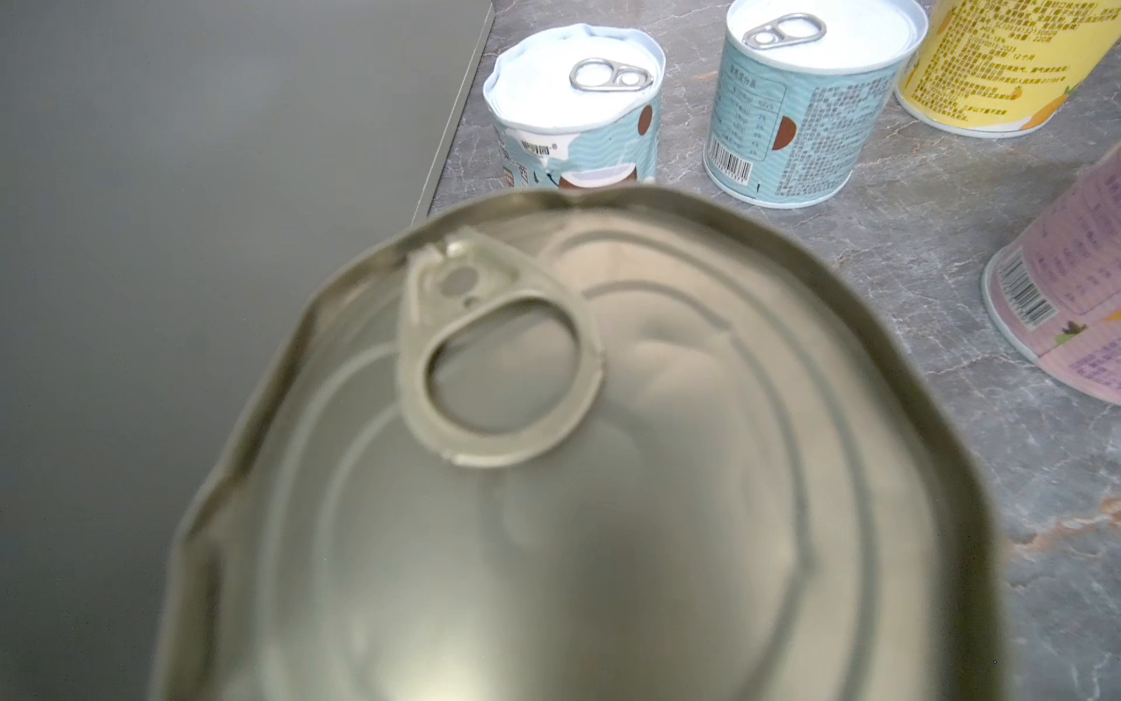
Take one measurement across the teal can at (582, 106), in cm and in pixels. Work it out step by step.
True span ≈ 6.9 cm
Edge pixels: (487, 102), (659, 110)
Span in the image = sqrt((659 - 487)^2 + (110 - 102)^2) = 172 px
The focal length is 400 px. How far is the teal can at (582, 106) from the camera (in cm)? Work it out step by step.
Depth = focal length * true span / span in the image = 400 * 6.9 / 172 = 16.0 cm
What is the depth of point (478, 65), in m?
0.303
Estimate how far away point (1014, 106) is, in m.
0.194
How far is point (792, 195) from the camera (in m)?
0.191
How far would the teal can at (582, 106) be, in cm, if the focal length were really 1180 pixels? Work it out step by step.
Depth = focal length * true span / span in the image = 1180 * 6.9 / 172 = 47.3 cm
